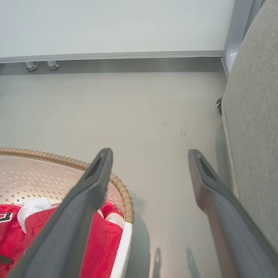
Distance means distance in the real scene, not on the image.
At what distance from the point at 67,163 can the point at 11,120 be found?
0.402m

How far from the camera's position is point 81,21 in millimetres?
507

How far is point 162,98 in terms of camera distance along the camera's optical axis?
1.762 ft

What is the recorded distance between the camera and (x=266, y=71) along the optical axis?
0.187 metres

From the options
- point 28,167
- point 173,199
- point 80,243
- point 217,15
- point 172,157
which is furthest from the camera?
point 217,15

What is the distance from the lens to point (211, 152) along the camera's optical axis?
411mm

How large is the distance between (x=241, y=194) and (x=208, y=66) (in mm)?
504

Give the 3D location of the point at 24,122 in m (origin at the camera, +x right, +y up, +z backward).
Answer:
(-0.325, 0.045, -0.536)

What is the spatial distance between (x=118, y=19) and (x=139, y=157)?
36.9cm

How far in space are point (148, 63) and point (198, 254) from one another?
1.875 ft

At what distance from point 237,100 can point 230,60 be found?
292 mm

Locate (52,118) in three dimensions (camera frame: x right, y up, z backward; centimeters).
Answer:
(-24.4, 5.5, -53.2)

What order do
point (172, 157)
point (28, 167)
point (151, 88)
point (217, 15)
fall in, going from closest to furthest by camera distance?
point (28, 167) → point (172, 157) → point (217, 15) → point (151, 88)

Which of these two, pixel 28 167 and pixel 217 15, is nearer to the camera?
pixel 28 167

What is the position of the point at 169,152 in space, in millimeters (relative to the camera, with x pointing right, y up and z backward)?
(68, -32, -424)

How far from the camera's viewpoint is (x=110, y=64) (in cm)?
67.0

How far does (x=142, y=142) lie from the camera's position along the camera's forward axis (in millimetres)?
450

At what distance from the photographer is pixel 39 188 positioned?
1.121 feet

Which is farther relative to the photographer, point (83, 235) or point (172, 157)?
point (172, 157)

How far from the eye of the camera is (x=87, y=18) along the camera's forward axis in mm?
499

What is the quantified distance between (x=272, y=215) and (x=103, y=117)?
436 millimetres

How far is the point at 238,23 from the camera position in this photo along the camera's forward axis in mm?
456

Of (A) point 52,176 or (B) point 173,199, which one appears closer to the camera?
(A) point 52,176
